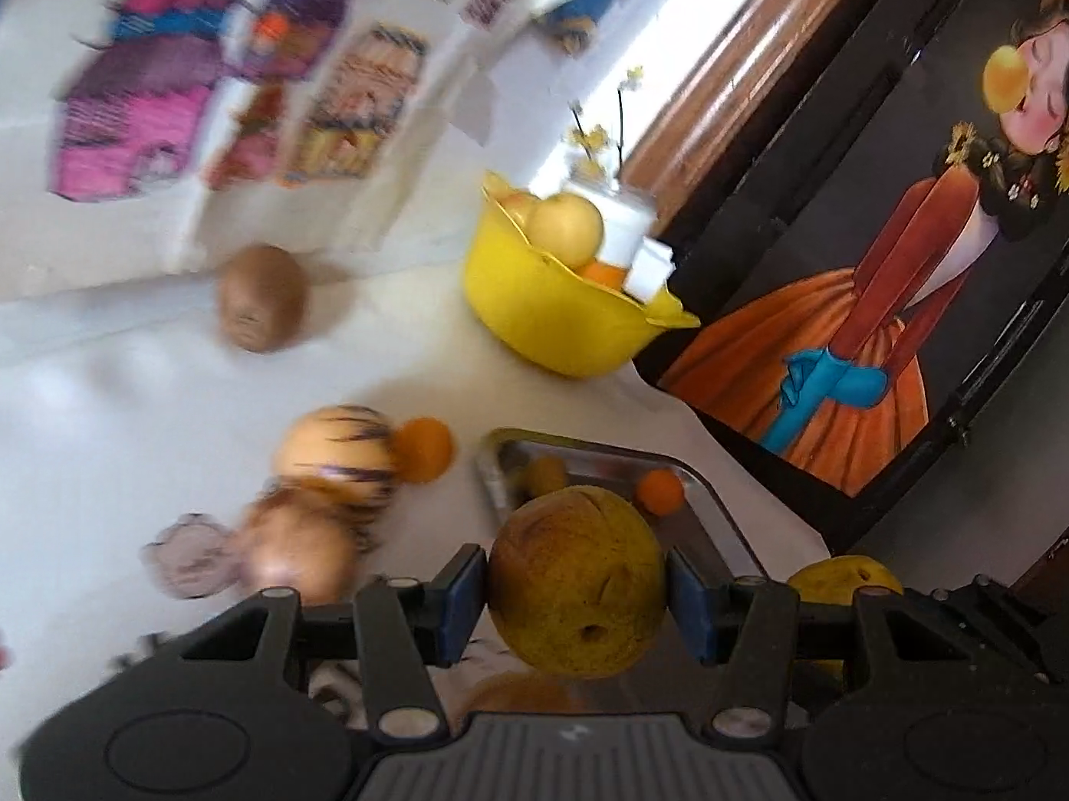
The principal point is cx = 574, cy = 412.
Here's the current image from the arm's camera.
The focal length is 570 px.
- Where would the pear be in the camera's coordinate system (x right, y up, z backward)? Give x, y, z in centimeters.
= (0.1, -3.9, -13.5)
